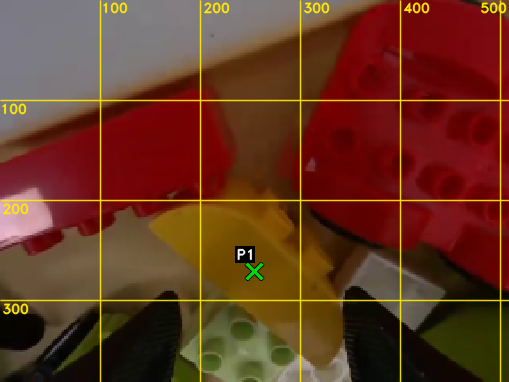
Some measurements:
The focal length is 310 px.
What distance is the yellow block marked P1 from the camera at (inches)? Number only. 3.1
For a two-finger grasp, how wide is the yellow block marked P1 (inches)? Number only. 1.0
